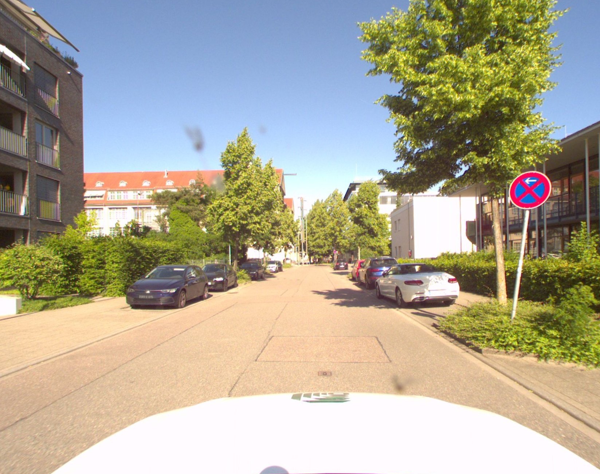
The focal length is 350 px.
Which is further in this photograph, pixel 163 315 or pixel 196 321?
pixel 163 315

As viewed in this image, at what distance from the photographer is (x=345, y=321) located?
8.81 m

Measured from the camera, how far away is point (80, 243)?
17.5 metres

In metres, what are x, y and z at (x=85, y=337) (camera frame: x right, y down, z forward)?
(-4.54, 2.12, 7.60)

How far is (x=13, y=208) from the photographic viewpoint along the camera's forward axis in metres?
18.5

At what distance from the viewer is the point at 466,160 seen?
20.6ft

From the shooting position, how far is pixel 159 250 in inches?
755

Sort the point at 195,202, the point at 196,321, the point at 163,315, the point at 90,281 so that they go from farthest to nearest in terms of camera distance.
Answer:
the point at 195,202 → the point at 90,281 → the point at 163,315 → the point at 196,321

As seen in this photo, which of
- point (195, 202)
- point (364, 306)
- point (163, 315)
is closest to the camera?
point (163, 315)

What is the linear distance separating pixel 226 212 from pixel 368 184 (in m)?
12.6

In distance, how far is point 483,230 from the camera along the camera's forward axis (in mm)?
27698

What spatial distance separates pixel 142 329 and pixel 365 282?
12500mm

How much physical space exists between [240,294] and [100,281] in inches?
239

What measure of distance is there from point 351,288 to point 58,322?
13.4 metres

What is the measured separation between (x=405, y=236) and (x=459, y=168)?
38643 mm

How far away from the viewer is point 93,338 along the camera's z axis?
24.8 feet

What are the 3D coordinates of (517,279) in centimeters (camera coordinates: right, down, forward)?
(693, 135, 1085)

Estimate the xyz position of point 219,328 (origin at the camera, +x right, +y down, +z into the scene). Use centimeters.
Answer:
(-186, 211, 822)

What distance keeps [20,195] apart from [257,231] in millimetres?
12000

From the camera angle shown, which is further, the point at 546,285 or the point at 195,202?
the point at 195,202

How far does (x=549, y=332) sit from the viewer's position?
4.95 m

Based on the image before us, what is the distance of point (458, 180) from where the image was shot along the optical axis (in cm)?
672

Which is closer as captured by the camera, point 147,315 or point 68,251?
point 147,315
